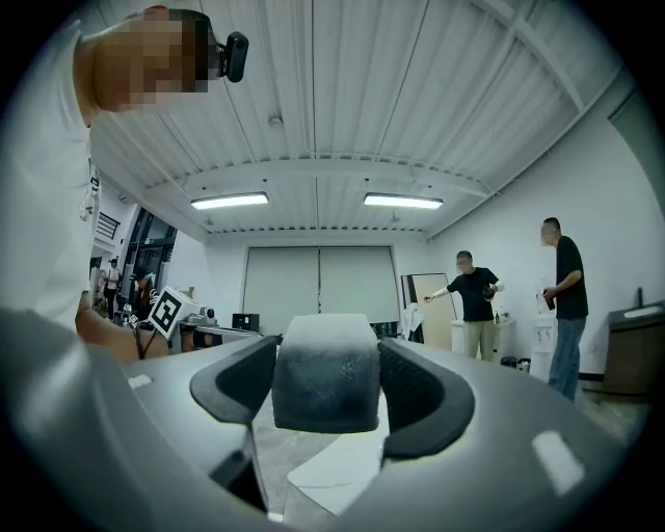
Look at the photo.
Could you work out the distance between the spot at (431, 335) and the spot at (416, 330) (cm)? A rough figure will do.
Around 32 cm, point to point.
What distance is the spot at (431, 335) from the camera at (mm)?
2631 mm.
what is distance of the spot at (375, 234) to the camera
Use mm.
The camera is 3774 mm from the spot at (375, 234).
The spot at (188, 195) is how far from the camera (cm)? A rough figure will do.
Somewhere near 177 cm.
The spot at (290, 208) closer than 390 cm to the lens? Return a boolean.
true
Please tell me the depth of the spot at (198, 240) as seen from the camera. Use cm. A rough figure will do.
It's roughly 329 cm from the lens.
